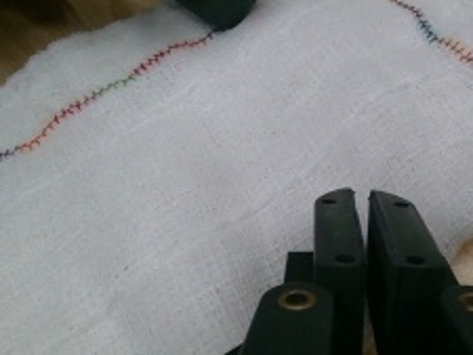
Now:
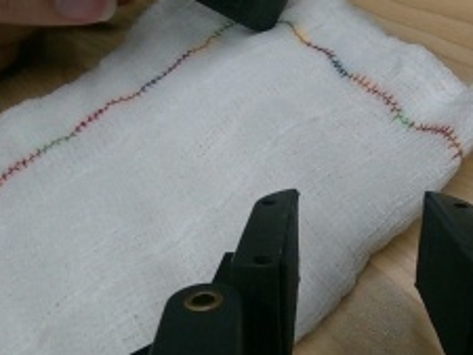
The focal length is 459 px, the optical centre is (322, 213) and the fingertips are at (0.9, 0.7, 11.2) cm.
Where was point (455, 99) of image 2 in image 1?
out of view
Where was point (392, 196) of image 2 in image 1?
out of view
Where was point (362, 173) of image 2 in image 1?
[455, 153]
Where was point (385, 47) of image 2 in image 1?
out of view
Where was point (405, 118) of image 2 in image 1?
out of view
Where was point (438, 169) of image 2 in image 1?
out of view
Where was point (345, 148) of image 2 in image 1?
[437, 122]
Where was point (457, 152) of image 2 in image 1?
out of view
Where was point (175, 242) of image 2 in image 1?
[254, 211]
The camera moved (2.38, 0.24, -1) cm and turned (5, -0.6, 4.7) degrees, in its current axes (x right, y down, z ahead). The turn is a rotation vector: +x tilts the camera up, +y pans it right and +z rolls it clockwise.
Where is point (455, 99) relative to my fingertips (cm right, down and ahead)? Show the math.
In image 1: out of view, so can't triangulate
Estimated depth ≈ 14.2 cm
Right of the camera = (x - centre x) · depth / focal length = (455 - 322) · 14.2 / 459 = 4.1 cm
Down from the camera = (y - centre y) · depth / focal length = (99 - 213) · 14.2 / 459 = -3.5 cm
Offset = (right, down, depth) - fingertips = (4.1, -3.5, 14.2) - (0.9, 0.7, 11.2) = (3.2, -4.2, 3.0) cm
If I closed now, would that point be between the fingertips? no
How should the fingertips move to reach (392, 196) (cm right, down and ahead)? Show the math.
In image 1: out of view, so can't triangulate
Estimated depth ≈ 11.2 cm
Right of the camera = (x - centre x) · depth / focal length = (392 - 322) · 11.2 / 459 = 1.7 cm
Down from the camera = (y - centre y) · depth / focal length = (196 - 213) · 11.2 / 459 = -0.4 cm
Offset = (right, down, depth) - fingertips = (1.7, -0.4, 11.2) - (0.9, 0.7, 11.2) = (0.8, -1.1, 0.0) cm
If I closed now, would that point be between the fingertips? maybe
